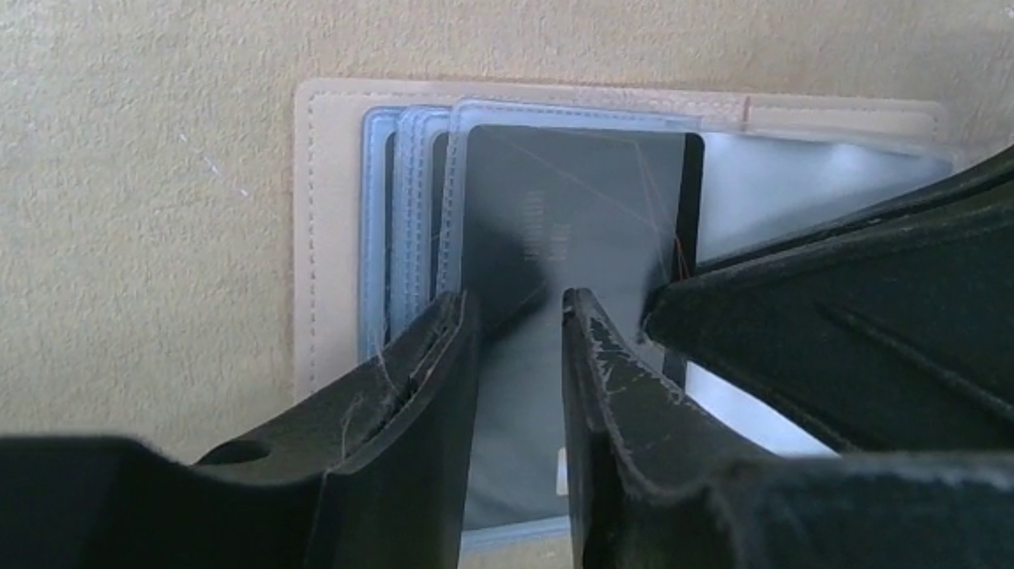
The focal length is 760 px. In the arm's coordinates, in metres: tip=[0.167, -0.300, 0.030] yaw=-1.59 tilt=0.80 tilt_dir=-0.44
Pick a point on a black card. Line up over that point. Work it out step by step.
Black card: at (580, 197)
Going straight down, the gripper lands at: (496, 290)
Gap right in the image ≈ 0.019 m
Gap up in the image ≈ 0.019 m
Image right, in the arm's axes = (cos(yaw), sin(yaw)) = (cos(-1.59), sin(-1.59)) = (-0.019, -1.000)
Image up, in the arm's axes = (-sin(yaw), cos(yaw)) = (1.000, -0.019)
Move = gap right × image right + gap up × image up = 0.019 × (-0.019, -1.000) + 0.019 × (1.000, -0.019) = (0.019, -0.019) m
Target = tip + move = (0.167, -0.300) + (0.019, -0.019) = (0.186, -0.319) m
Distance to move = √(0.019² + (-0.019)²) = 0.027 m
Lined up already (within 0.02 m)? 0.027 ≥ 0.02, so no
